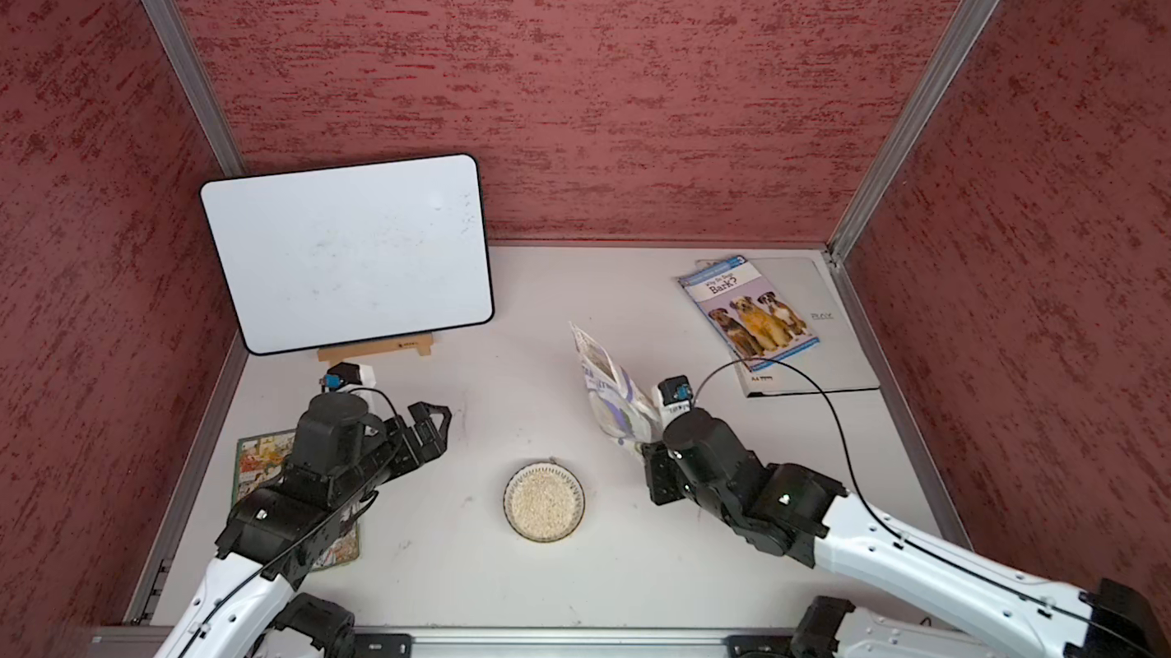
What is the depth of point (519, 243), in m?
1.28
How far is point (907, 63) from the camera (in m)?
0.97
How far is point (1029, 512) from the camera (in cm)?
79.8
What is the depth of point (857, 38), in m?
0.94
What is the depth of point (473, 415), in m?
0.98
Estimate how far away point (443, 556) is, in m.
0.84
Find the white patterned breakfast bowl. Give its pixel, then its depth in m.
(545, 502), 0.839 m
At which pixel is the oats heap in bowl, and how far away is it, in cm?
(544, 502), 83.9 cm
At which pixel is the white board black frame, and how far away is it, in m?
(315, 257), 0.946 m
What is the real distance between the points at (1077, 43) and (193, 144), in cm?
126.8
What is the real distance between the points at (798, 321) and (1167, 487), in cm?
51.2
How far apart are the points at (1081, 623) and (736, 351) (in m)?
0.63
